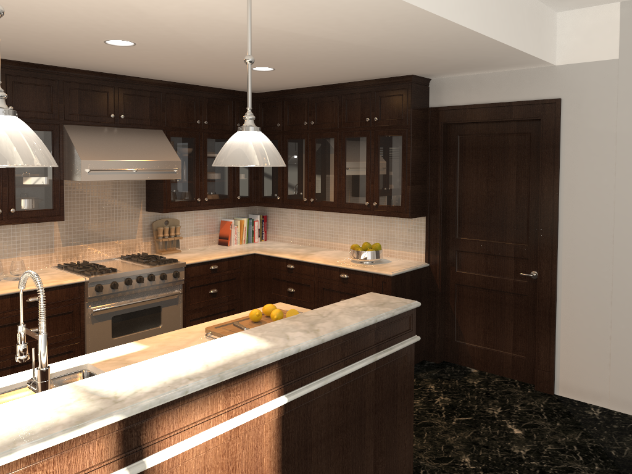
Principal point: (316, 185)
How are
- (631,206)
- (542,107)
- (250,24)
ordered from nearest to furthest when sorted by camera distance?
(250,24) → (631,206) → (542,107)

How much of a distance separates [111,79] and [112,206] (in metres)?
1.18

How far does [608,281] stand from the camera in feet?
13.3

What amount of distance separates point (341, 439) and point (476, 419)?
1.83m

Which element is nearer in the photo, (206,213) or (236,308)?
(236,308)

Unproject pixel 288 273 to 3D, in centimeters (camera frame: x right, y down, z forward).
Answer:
(-27, 86, 537)

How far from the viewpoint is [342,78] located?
4923mm

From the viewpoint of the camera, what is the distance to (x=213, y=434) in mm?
1863

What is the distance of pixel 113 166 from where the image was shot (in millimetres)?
4473

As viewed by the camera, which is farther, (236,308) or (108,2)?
(236,308)

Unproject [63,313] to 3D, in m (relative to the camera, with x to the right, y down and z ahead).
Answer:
(-1.94, 0.99, 4.20)

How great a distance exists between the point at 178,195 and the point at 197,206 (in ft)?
0.82

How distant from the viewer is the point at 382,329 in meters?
2.68

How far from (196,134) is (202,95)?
1.30ft

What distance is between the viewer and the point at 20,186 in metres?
4.22

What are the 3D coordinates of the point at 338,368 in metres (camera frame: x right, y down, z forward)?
(0.10, 0.81, 2.41)

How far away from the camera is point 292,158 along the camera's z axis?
18.7ft

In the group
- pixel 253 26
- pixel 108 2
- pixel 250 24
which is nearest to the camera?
pixel 250 24

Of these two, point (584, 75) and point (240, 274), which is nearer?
point (584, 75)

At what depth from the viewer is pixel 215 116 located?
563 cm

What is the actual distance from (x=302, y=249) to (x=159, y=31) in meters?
3.13

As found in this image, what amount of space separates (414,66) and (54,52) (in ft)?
8.75

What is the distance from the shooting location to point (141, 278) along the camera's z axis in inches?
181
